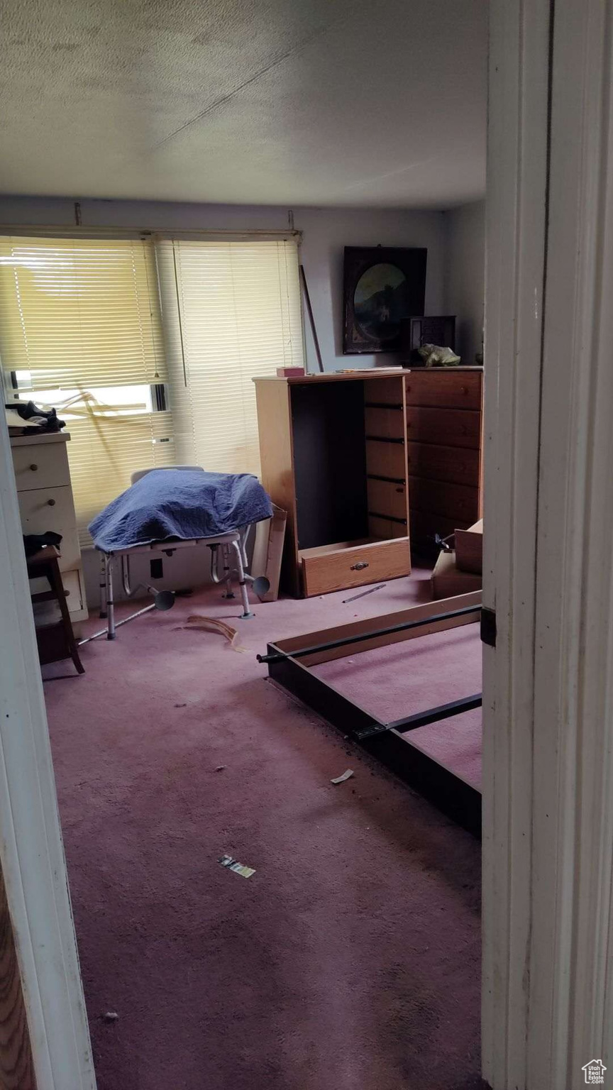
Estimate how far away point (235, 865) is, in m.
2.09
